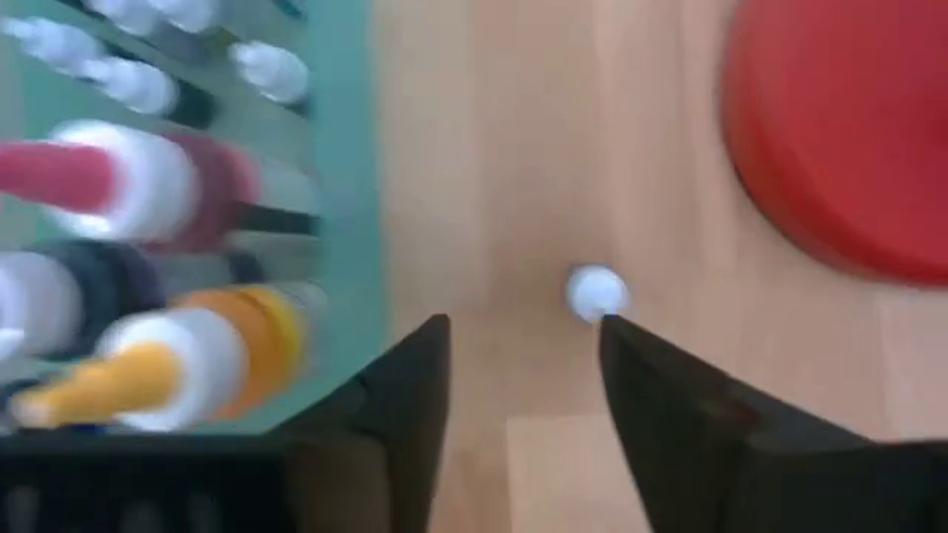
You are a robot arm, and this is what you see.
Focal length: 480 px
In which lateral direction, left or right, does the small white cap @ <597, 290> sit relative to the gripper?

right

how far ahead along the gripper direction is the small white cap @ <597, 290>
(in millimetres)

46

